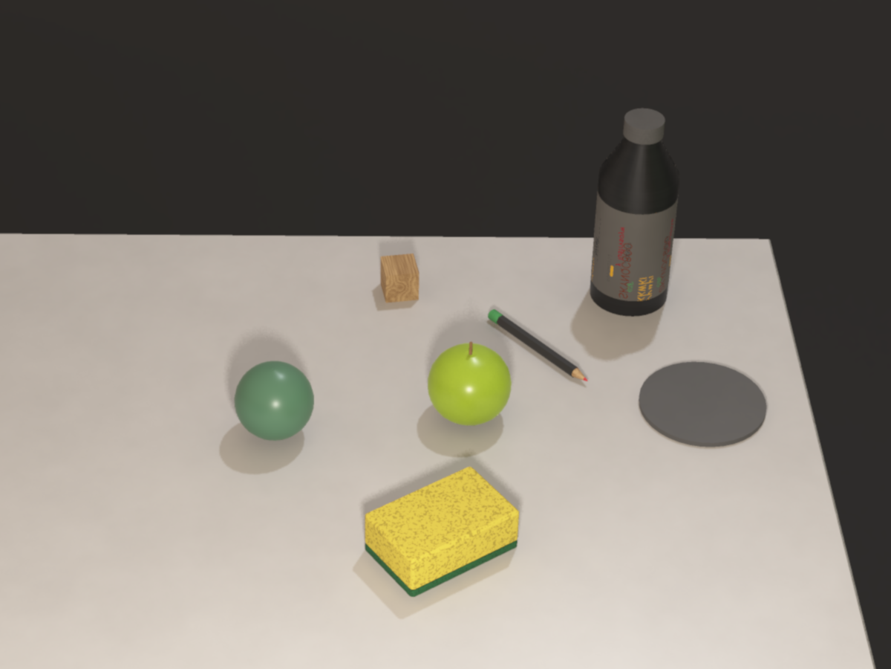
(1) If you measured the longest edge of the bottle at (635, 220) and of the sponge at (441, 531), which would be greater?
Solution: bottle
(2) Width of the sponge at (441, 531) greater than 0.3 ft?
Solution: Nope.
